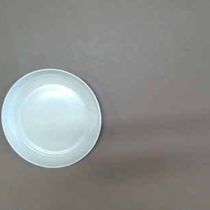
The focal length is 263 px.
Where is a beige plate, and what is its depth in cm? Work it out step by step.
Position in the image: (51, 117)
Edge pixels: (1, 118), (101, 118)
Size in the image = 101 - 1 = 100 px
True size: about 19.8 cm
Distance = focal length * true size / size in the image = 263 * 19.8 / 100 = 52.1 cm
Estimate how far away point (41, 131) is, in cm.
54.1
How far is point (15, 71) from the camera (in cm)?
52.7
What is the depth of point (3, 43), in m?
0.519
